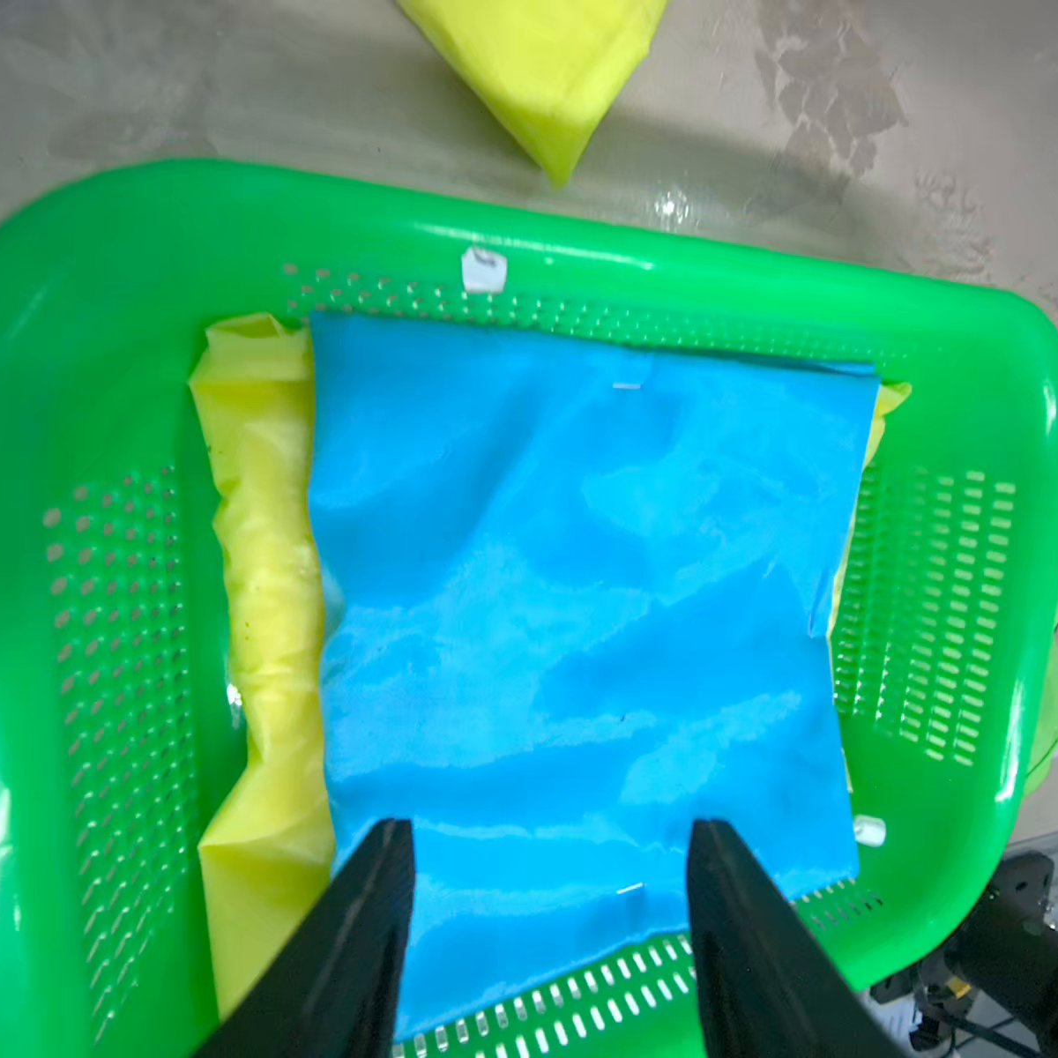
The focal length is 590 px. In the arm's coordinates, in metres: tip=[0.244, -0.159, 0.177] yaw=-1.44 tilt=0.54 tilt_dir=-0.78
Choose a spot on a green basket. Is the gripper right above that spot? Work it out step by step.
Green basket: pixel (51, 460)
Spot straight below the gripper: (423, 636)
Gap right in the picture: about -0.081 m
Gap up in the picture: about 0.058 m
Picture right, in the arm's axes = (cos(yaw), sin(yaw)) = (cos(-1.44), sin(-1.44)) = (0.130, -0.991)
Picture up, in the arm's axes = (-sin(yaw), cos(yaw)) = (0.991, 0.130)
Move = gap right * picture right + gap up * picture up = -0.081 * (0.130, -0.991) + 0.058 * (0.991, 0.130) = (0.047, 0.088) m
Target = tip + move = (0.244, -0.159) + (0.047, 0.088) = (0.291, -0.071) m
Distance to move = sqrt(0.047^2 + 0.088^2) = 0.100 m
Lined up (within 0.02 m)? 0.100 >= 0.02, so no
